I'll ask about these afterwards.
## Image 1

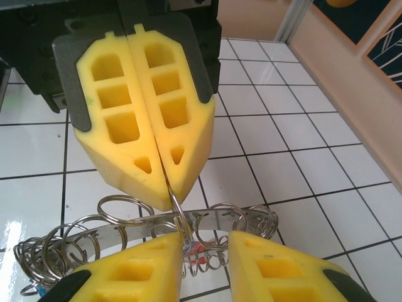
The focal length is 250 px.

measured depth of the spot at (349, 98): 63 cm
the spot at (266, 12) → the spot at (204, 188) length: 62 cm
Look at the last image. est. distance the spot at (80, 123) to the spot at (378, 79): 67 cm
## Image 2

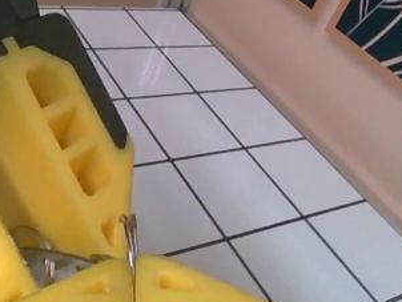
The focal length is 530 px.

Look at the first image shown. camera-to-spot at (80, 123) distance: 8 cm
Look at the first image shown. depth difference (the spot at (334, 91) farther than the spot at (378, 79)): 11 cm
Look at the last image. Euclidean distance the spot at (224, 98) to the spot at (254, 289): 27 cm
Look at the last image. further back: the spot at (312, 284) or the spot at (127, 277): The spot at (312, 284)
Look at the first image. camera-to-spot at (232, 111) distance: 52 cm
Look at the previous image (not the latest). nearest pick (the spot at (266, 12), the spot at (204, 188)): The spot at (204, 188)
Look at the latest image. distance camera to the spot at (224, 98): 66 cm
